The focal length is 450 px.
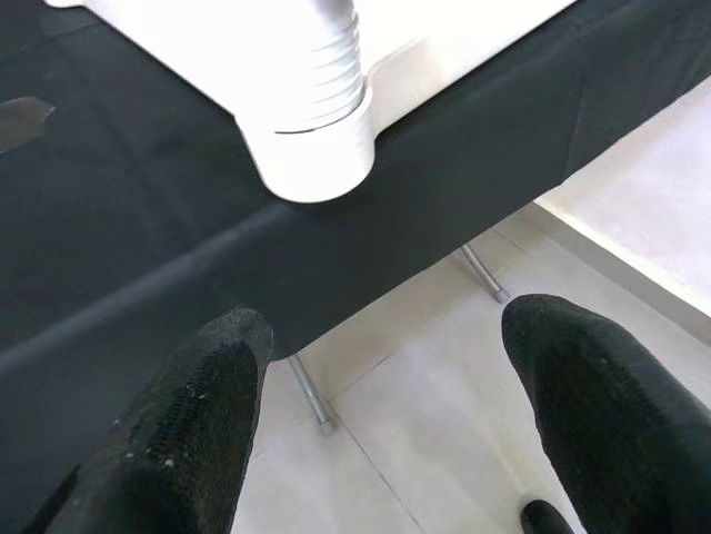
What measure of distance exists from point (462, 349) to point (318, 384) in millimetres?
316

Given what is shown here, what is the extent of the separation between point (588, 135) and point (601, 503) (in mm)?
357

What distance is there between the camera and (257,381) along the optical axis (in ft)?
0.29

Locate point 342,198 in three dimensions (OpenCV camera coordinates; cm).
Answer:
(-0.8, -3.8, 25.3)

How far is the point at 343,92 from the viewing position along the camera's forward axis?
187 millimetres

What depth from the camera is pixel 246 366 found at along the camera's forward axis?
8.4 cm

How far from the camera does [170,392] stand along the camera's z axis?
0.07 metres

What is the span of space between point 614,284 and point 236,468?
1.10 meters

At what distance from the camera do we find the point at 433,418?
0.89 metres

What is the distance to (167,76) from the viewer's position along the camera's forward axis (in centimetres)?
32.4

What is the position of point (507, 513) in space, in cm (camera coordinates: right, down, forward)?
(25.9, 42.7, 77.8)

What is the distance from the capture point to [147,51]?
1.117 feet

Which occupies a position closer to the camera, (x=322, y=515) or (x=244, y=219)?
(x=244, y=219)

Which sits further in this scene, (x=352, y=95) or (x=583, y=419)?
(x=352, y=95)

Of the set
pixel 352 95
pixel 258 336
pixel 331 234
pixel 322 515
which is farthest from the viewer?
pixel 322 515

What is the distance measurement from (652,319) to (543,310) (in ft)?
3.38

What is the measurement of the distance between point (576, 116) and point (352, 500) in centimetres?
73.7

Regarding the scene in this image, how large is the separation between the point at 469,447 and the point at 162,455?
88.1 centimetres

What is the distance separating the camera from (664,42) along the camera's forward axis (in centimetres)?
32.8

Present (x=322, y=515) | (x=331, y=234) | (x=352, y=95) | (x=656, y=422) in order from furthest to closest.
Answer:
1. (x=322, y=515)
2. (x=331, y=234)
3. (x=352, y=95)
4. (x=656, y=422)

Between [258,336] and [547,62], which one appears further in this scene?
[547,62]

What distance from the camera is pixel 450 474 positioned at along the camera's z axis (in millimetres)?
823

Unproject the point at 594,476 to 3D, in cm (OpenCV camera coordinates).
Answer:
(3.6, 3.2, 6.8)
